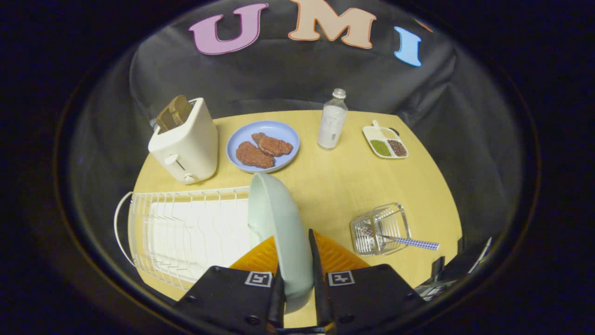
white dish rack (x, y): <181, 228>
straight-line distance the surface at <413, 191> to the surface at <253, 80>: 0.752 meters
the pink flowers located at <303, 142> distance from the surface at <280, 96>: not in this picture
the plate located at <279, 218> camera depth: 0.099 meters
distance camera to the surface at <288, 156>: 0.397 meters
table (x, y): <344, 181>
